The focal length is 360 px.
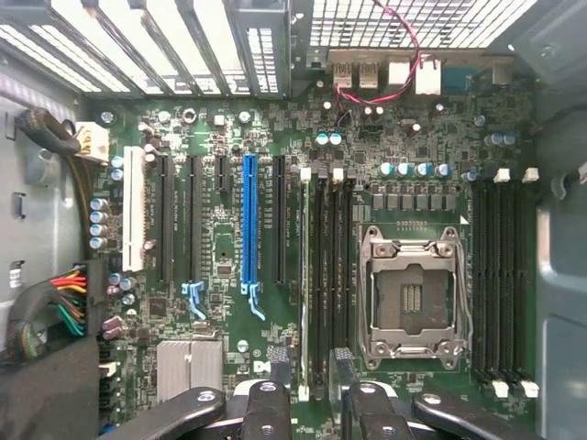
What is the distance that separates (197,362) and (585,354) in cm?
25.2

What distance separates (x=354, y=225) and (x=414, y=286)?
62 millimetres

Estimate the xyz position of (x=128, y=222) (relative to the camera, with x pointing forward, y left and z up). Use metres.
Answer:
(0.250, 0.114, 0.001)

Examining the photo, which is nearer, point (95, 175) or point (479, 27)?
point (479, 27)

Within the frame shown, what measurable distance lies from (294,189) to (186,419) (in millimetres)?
195

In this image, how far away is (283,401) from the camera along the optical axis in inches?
3.86

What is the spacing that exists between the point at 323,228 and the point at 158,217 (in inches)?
4.64

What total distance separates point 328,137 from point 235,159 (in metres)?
0.07

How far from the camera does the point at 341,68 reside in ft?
0.82

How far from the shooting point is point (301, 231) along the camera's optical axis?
264 millimetres

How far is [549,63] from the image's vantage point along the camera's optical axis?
7.99 inches

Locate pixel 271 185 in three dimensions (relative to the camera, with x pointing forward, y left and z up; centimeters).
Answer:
(26.4, 1.5, 2.8)

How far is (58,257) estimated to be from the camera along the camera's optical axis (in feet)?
0.78

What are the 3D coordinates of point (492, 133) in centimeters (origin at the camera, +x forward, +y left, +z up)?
(26.6, -14.8, 6.8)

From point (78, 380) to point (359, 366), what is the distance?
7.26 inches

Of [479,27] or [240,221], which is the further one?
[240,221]

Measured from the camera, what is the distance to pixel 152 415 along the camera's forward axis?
0.09m

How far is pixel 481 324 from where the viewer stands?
0.856 ft

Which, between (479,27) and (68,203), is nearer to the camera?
(479,27)

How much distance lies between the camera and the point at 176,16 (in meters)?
0.16

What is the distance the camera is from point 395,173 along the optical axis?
0.866 feet
